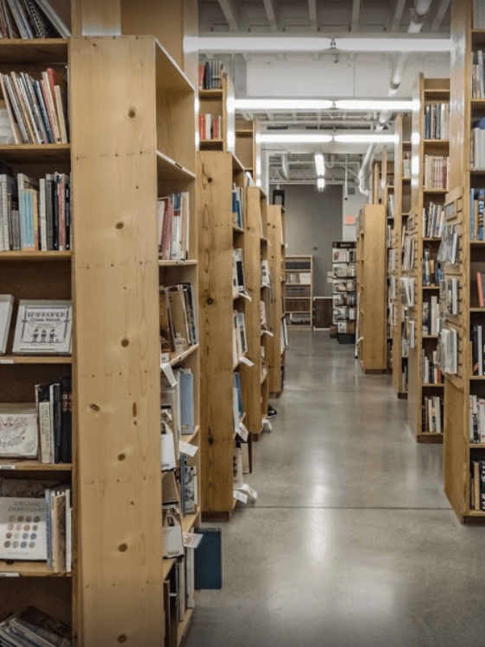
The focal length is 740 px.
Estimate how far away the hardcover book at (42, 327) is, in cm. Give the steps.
Opposite edges: (15, 327), (71, 327)
True span ~ 21.7 cm
Span in pixels = 71 - 15 = 56 px
Depth = focal length * true span / span in pixels = 740 * 21.7 / 56 = 286.8 cm
